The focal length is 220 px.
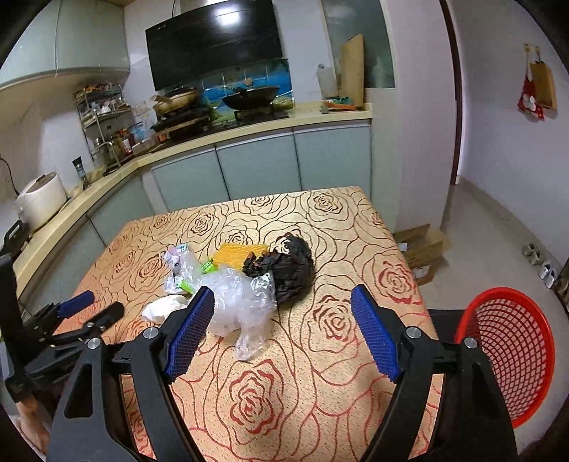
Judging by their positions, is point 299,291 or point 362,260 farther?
point 362,260

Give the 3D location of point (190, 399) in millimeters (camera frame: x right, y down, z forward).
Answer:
(-95, 172, 162)

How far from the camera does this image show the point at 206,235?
0.405 metres

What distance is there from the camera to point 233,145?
923 millimetres

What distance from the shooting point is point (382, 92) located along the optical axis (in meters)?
0.709

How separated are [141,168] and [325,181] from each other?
3.133 feet

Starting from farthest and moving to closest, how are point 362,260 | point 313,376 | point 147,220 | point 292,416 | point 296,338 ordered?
point 147,220
point 362,260
point 296,338
point 313,376
point 292,416

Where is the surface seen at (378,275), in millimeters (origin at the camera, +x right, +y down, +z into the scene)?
(125, 55, 262)

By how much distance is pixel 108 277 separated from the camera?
344mm

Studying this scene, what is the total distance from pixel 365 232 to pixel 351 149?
0.783m

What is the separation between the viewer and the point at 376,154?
949 millimetres

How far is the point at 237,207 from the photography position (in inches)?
18.68

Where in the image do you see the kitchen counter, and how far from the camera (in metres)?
(249,124), 0.919 metres

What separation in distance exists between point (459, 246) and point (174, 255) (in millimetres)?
1540

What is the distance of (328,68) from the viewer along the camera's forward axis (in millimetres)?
1121

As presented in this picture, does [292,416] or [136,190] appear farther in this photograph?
[136,190]

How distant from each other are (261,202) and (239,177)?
599 mm

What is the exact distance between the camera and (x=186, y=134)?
3.341 feet
